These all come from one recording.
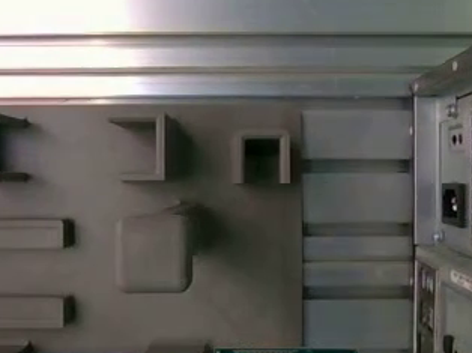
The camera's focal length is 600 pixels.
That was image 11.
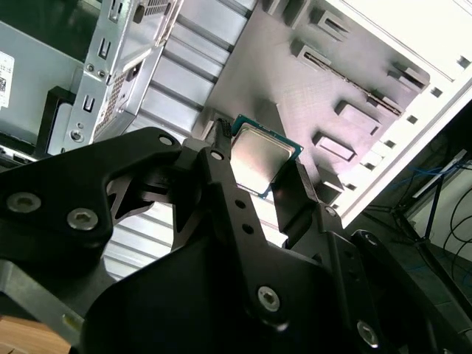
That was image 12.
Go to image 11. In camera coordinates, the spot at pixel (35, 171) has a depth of 14.8 inches.
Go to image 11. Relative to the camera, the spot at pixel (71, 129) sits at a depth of 14.8 inches.
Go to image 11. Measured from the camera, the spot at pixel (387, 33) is 14.7 inches away.
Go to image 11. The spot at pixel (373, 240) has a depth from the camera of 14.7 inches.
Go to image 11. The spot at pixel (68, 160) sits 14.8 inches from the camera.
